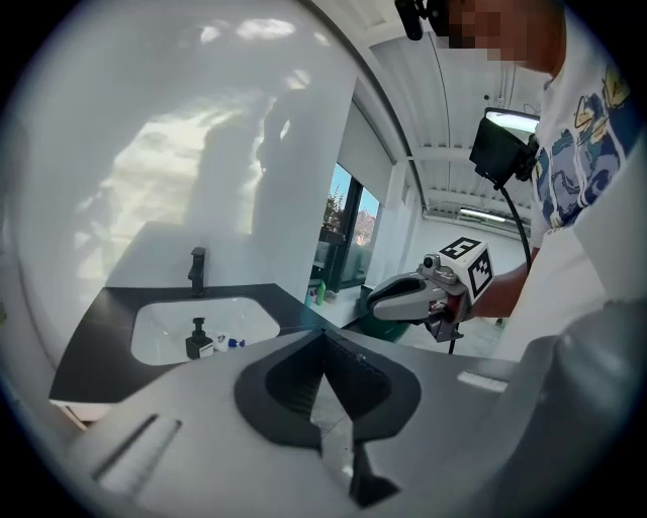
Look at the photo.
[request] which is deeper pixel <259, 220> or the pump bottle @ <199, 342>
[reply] pixel <259, 220>
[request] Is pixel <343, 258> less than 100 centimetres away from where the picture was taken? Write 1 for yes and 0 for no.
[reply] 0
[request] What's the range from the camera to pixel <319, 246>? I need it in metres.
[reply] around 1.700 metres
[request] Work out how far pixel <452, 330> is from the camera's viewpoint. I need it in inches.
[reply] around 7.3 inches
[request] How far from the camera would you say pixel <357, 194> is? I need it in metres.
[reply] around 1.744 metres
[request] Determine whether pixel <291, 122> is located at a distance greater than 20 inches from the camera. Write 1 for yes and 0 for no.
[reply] 1
